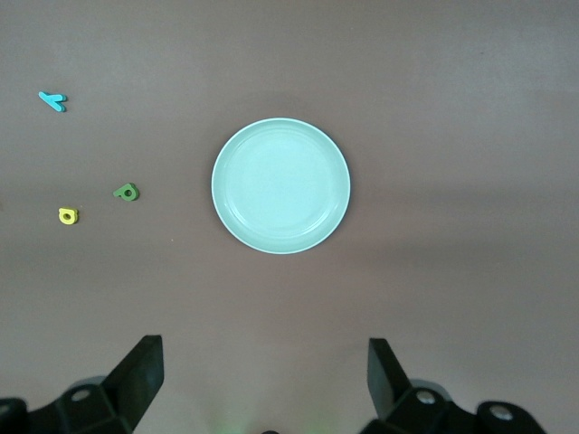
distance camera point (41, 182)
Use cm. 52.9 cm, roughly.
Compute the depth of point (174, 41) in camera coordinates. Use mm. About 470 mm.
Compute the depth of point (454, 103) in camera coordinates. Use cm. I'd say 48.7 cm.
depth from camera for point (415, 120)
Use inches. 19.5 in from the camera.
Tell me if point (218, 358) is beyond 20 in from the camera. yes
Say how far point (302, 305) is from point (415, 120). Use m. Roughly 0.334 m in a straight line.
